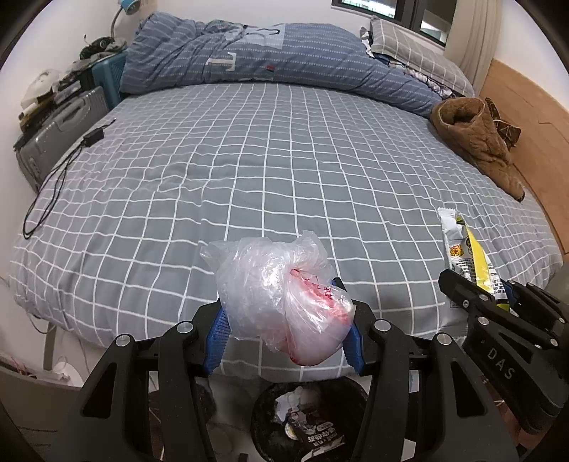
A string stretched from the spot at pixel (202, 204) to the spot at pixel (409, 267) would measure 32.1 centimetres.
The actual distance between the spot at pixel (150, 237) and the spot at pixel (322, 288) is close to 28.0 centimetres.
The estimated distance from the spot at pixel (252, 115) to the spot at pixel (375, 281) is 52.1 centimetres.
